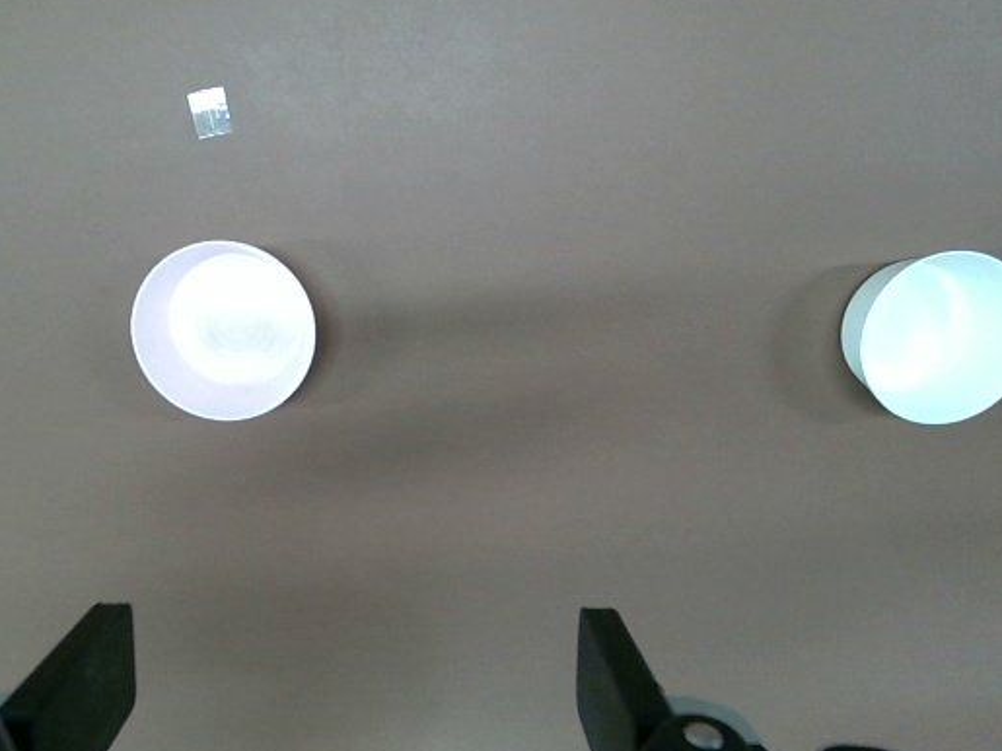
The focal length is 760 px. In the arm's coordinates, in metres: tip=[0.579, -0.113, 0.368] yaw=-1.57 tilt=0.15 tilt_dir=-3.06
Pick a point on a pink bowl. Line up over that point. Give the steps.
Pink bowl: pixel (222, 331)
Where the gripper would land: (384, 300)
Error right in the image ≈ -0.113 m
Error up in the image ≈ -0.018 m
Image right, in the arm's axes = (cos(yaw), sin(yaw)) = (cos(-1.57), sin(-1.57)) = (0.001, -1.000)
Image up, in the arm's axes = (-sin(yaw), cos(yaw)) = (1.000, 0.001)
Move = error right × image right + error up × image up = -0.113 × (0.001, -1.000) + (-0.018) × (1.000, 0.001) = (-0.018, 0.113) m
Target = tip + move = (0.579, -0.113) + (-0.018, 0.113) = (0.561, 0.000) m
Length of the move = √((-0.018)² + 0.113²) = 0.114 m
Lined up already (within 0.02 m)? 0.114 ≥ 0.02, so no
